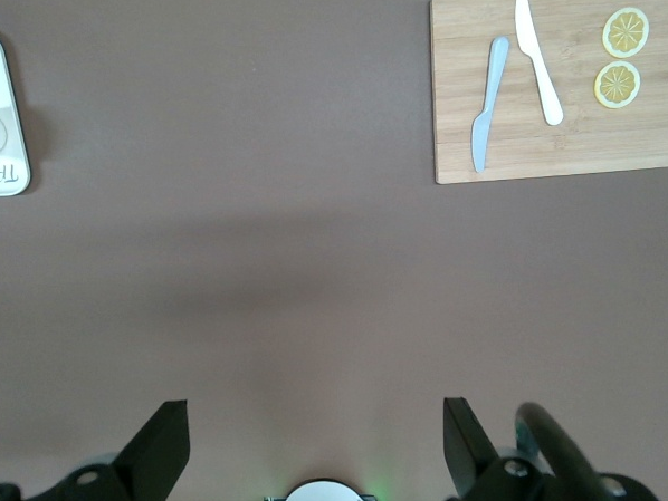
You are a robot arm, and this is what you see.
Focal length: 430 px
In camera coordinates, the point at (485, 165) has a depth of 58.6 centimetres.
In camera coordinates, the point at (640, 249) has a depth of 61.9 centimetres.
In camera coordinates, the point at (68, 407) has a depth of 69.9 centimetres.
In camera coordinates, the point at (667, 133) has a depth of 57.5 centimetres.
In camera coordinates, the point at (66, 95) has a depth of 59.0 centimetres.
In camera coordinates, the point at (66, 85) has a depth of 58.8 centimetres.
